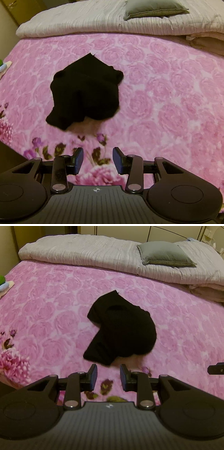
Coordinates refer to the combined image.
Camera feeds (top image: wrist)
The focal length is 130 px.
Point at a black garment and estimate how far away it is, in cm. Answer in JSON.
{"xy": [84, 93], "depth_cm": 38.9}
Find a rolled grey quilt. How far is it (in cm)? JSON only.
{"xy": [97, 18], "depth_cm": 65.4}
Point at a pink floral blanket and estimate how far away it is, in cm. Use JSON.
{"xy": [165, 96], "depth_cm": 46.4}
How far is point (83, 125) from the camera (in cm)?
49.0
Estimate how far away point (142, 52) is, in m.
0.583
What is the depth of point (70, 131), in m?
0.492
